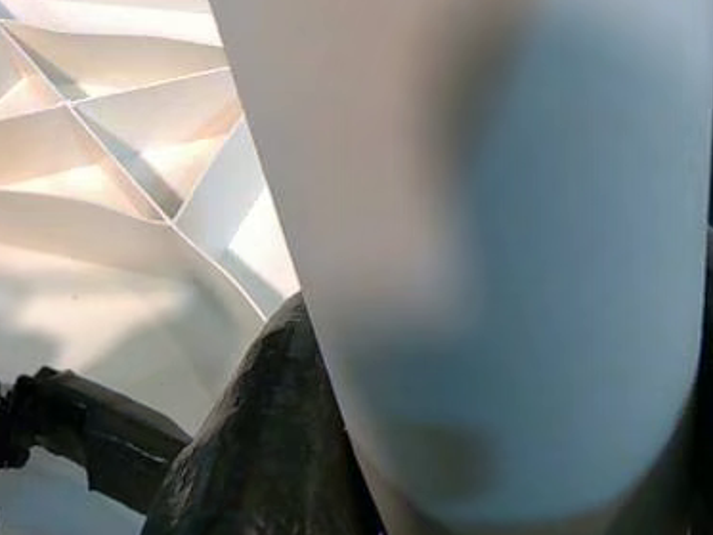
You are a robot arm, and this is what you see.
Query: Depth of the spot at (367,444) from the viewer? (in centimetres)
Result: 6.5 centimeters.
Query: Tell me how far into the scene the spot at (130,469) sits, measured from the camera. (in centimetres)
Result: 19.1 centimeters.
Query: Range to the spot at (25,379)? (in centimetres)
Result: 20.4 centimeters.
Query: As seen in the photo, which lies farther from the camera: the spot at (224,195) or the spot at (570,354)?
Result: The spot at (224,195).
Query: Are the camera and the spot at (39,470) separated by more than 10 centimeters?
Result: Yes.
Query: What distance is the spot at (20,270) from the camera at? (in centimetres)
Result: 28.2 centimeters.
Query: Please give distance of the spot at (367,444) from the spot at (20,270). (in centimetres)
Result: 24.6 centimeters.
